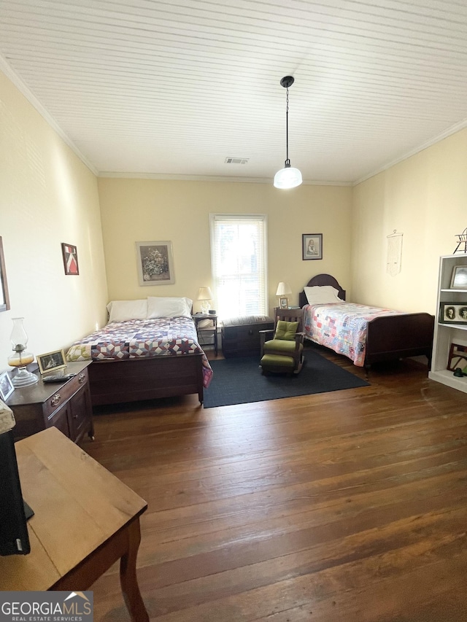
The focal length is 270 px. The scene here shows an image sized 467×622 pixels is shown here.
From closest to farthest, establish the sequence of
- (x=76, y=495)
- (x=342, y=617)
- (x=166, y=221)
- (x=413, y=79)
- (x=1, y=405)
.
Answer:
1. (x=1, y=405)
2. (x=76, y=495)
3. (x=342, y=617)
4. (x=413, y=79)
5. (x=166, y=221)

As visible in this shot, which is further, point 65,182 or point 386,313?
point 386,313

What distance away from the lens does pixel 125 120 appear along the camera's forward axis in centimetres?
295

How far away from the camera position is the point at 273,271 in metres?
5.11

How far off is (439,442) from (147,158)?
4767mm

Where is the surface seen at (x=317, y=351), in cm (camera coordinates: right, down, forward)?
(147, 71, 470)

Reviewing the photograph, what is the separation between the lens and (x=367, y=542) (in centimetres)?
140

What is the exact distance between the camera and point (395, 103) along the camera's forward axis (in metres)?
2.79

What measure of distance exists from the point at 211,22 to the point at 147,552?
327 cm

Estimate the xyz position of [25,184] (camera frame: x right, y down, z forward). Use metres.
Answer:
(-1.79, -1.09, 2.31)

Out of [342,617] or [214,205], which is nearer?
[342,617]

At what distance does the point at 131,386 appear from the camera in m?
2.74

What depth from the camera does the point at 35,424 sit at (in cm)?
162

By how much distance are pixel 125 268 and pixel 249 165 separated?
8.84ft

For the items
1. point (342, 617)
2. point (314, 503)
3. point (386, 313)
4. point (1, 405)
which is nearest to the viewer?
point (1, 405)

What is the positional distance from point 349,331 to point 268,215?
262 cm

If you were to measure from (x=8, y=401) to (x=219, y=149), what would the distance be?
3.69 metres

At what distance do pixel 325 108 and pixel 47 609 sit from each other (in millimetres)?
3904

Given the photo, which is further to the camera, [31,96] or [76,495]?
[31,96]

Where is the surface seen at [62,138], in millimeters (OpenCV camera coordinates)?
(-2000, -2022, 3129)

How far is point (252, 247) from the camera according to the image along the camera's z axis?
5016 millimetres

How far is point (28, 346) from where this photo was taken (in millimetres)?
2256

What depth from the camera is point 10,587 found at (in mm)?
583
